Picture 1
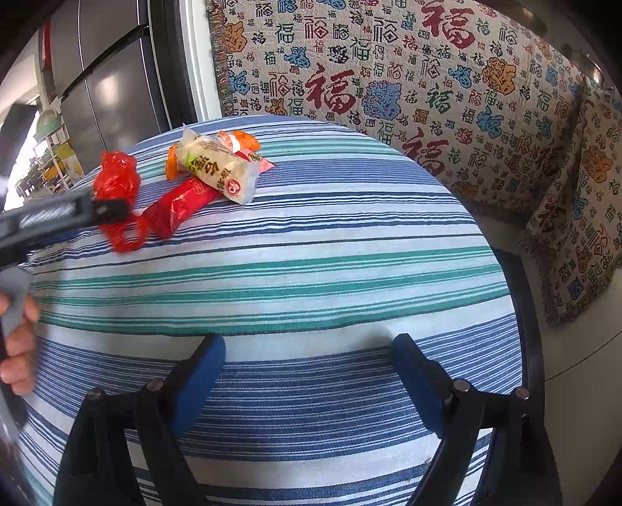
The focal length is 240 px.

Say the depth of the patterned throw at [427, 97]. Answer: 382 mm.
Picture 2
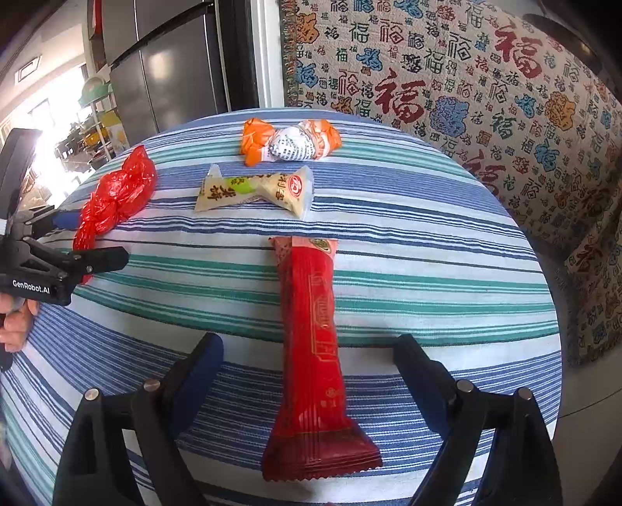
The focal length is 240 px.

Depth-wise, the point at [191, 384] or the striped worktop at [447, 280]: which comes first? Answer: The point at [191, 384].
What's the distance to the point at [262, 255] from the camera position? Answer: 155 mm.
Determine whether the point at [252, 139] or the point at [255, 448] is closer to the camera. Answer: The point at [255, 448].
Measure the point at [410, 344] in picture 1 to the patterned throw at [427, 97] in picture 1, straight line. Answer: 553 mm.
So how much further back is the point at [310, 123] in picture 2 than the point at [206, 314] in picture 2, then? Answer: 91 mm.
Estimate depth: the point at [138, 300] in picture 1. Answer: 134 mm.
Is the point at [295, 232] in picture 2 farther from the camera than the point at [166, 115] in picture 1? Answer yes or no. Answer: No.
